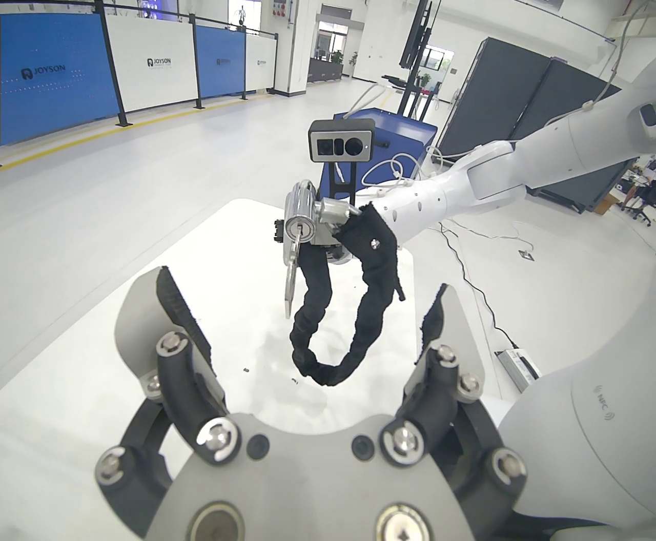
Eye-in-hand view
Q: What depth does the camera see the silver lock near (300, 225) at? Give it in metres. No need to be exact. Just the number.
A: 0.15
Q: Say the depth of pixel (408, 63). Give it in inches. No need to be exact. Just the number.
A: 74
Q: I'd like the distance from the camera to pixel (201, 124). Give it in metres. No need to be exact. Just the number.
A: 3.24
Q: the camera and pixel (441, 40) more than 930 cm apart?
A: No
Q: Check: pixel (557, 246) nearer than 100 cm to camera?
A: No
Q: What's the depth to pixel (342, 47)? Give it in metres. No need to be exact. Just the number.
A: 5.65
